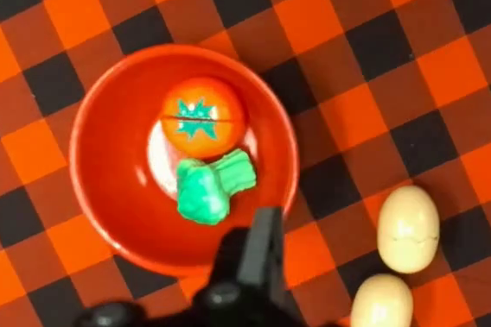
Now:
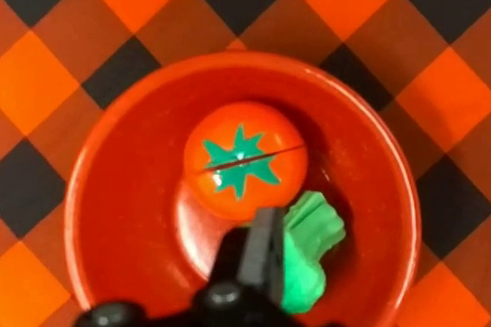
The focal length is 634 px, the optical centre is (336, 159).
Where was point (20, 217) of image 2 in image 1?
[48, 103]
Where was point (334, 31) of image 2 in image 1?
[291, 46]
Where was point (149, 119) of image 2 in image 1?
[147, 72]
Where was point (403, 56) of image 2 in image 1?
[333, 78]
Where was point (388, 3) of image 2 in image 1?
[334, 39]
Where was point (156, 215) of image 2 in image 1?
[137, 135]
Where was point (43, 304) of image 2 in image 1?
[48, 165]
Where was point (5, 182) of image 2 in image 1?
[44, 76]
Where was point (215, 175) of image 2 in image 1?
[179, 122]
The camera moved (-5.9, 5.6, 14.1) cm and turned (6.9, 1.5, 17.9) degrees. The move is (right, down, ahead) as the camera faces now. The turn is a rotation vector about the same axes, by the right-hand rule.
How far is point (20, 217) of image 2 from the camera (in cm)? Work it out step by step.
In image 1: (48, 103)
Lens distortion: small
Without the rotation = (48, 103) rotated by (-6.9, -1.5, -17.9) degrees = (35, 273)
Parallax in y = 273 − 217 = 56 px
Pixels from centre = 273 − 159 = 114 px
Depth = (focal length × move down − pixels from centre × move ahead) ÷ parallax = (634 × 5.6 − 114 × 14.1) ÷ 56 = (3550.4 − 1607.4) ÷ 56 = 1943 ÷ 56 = 34.7 cm
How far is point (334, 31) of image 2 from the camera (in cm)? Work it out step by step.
In image 1: (291, 46)
Lens distortion: small
Without the rotation = (291, 46) rotated by (-6.9, -1.5, -17.9) degrees = (255, 144)
Parallax in y = 144 − 31 = 113 px
Pixels from centre = 144 − 159 = -15 px
Depth = (focal length × move down − pixels from centre × move ahead) ÷ parallax = (634 × 5.6 − (-15) × 14.1) ÷ 113 = (3550.4 − (-211.5)) ÷ 113 = 3761.9 ÷ 113 = 33.3 cm
